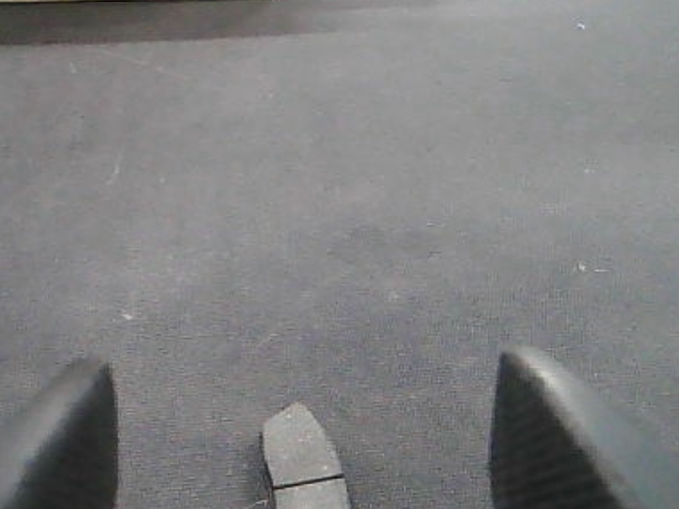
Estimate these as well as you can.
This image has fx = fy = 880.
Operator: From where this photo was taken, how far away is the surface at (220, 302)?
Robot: About 53.0 centimeters.
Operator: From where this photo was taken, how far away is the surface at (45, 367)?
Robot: About 48.4 centimeters.
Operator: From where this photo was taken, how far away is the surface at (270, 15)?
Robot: About 93.1 centimeters.
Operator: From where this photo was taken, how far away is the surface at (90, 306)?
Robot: About 52.7 centimeters.
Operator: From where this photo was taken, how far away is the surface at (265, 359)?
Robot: About 49.0 centimeters.
